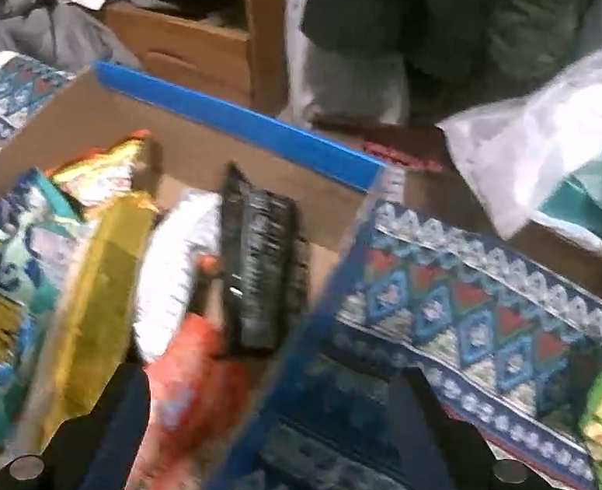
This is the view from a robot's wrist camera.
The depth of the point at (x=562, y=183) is 379mm.
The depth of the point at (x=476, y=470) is 78mm.
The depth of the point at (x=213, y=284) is 293mm.
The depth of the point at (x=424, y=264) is 322mm.
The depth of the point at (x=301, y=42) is 615mm.
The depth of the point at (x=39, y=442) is 174mm.
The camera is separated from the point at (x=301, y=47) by 625mm.
